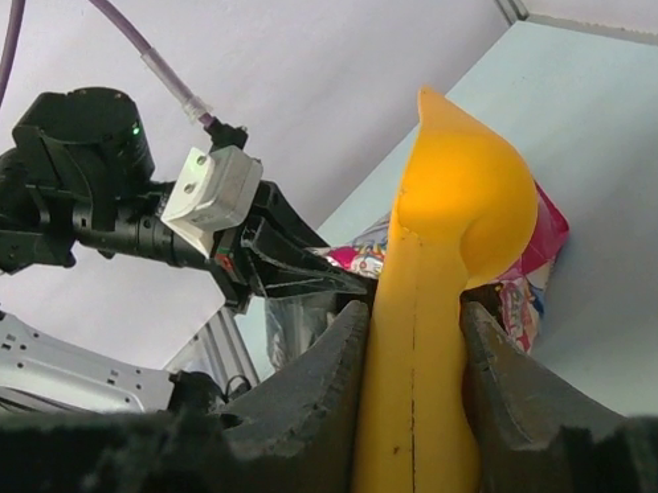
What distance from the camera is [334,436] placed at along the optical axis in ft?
0.277

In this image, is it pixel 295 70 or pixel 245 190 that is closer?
pixel 245 190

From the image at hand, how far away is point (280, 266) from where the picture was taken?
0.416 meters

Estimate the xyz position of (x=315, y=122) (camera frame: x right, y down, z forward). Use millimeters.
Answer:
(-19, -206, 955)

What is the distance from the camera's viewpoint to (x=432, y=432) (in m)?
0.099

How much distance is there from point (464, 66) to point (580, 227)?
1.623ft

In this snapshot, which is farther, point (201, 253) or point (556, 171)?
point (556, 171)

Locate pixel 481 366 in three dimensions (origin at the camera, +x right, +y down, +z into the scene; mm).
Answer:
(27, 21, 97)

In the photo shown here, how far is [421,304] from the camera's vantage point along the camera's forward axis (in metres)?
0.126

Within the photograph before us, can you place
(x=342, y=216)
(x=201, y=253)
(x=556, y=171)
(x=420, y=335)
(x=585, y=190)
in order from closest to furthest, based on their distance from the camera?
(x=420, y=335), (x=201, y=253), (x=585, y=190), (x=556, y=171), (x=342, y=216)

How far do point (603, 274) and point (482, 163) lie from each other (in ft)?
1.498

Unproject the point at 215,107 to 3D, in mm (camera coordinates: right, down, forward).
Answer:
(-168, -211, 897)

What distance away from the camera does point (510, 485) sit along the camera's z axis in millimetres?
68

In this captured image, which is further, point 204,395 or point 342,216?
point 342,216

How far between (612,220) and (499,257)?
492 millimetres

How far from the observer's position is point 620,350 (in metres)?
0.499

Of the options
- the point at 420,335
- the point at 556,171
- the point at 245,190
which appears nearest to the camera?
the point at 420,335

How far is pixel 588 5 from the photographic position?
0.789 m

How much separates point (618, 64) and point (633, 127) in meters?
0.131

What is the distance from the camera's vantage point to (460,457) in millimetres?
97

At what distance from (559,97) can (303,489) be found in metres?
0.796

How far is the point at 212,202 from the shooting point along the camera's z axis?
0.327m

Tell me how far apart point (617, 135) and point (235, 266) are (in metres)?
0.507
